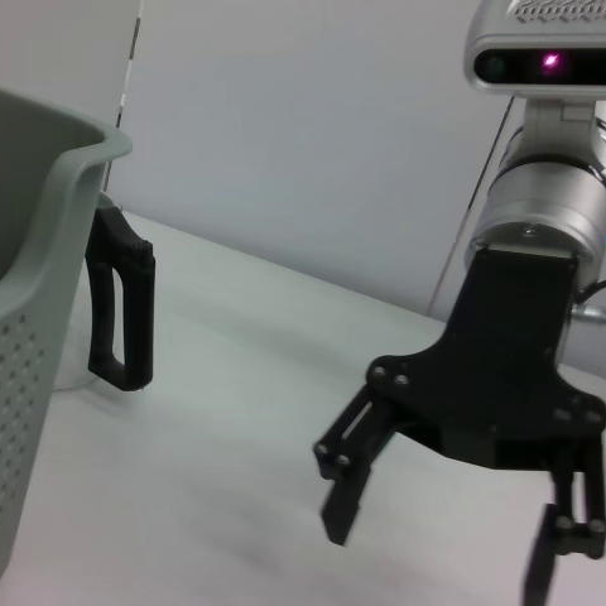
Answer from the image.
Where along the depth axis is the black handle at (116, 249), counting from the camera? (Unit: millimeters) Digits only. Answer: 440
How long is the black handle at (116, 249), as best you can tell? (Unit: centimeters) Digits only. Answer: 11
